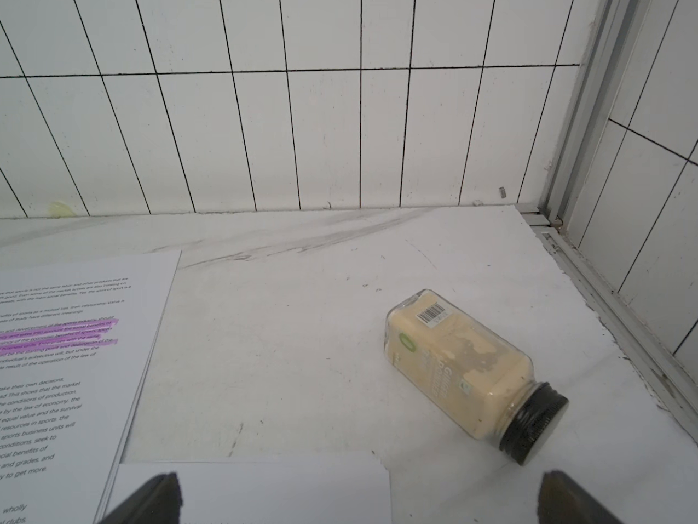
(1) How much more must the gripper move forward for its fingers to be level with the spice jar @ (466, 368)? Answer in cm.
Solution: 9.8 centimetres.
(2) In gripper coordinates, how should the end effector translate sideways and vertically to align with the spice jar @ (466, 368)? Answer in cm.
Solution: To line the gripper up with the spice jar @ (466, 368) in its own frame, it should move 5.9 centimetres to the right and 3.9 centimetres down.
